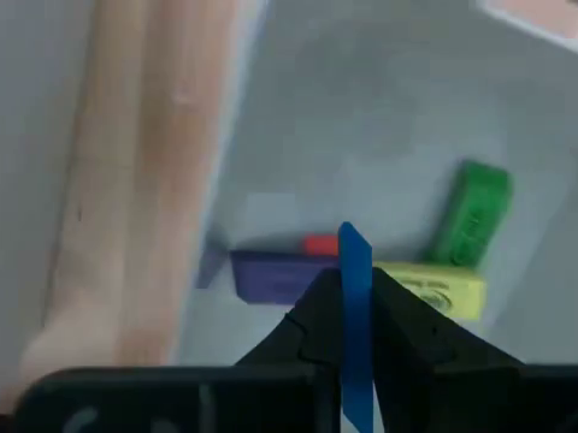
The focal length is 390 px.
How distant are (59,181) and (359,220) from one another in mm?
112

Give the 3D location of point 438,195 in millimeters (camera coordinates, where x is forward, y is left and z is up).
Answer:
(156, -62, 9)

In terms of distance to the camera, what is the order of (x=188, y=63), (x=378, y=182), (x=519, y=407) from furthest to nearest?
(x=378, y=182), (x=188, y=63), (x=519, y=407)

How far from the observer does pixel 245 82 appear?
13.6 centimetres

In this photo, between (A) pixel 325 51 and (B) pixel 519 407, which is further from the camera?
(A) pixel 325 51

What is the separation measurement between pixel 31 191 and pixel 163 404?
5.26 inches

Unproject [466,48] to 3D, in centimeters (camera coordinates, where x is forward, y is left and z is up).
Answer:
(13.6, -6.4, 6.0)

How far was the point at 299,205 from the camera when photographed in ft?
0.509

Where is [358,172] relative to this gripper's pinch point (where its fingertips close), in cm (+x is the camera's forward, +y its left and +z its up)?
(4.3, -0.9, 3.7)

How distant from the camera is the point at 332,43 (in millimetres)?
133

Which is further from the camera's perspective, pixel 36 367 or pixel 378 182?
pixel 36 367

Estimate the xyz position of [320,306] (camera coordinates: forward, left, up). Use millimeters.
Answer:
(79, -7, -18)

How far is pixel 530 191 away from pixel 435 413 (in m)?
0.138

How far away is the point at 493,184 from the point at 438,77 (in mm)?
47

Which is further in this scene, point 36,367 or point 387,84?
point 36,367

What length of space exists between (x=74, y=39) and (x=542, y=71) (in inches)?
6.48

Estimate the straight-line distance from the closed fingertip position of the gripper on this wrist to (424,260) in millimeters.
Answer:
71

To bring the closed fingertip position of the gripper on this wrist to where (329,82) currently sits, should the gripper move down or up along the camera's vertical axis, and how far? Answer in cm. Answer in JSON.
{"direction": "up", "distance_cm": 6.8}

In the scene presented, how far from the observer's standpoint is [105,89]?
0.134 meters

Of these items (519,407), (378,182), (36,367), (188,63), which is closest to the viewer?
(519,407)

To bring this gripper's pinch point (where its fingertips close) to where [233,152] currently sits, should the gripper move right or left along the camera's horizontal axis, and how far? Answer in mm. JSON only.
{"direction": "left", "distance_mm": 38}

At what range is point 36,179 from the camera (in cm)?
14.1

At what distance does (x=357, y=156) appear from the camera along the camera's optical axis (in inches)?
5.85

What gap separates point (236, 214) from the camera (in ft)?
0.507

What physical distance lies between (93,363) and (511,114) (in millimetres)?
204

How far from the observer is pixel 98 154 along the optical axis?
5.61 inches

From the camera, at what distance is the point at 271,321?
0.176 meters
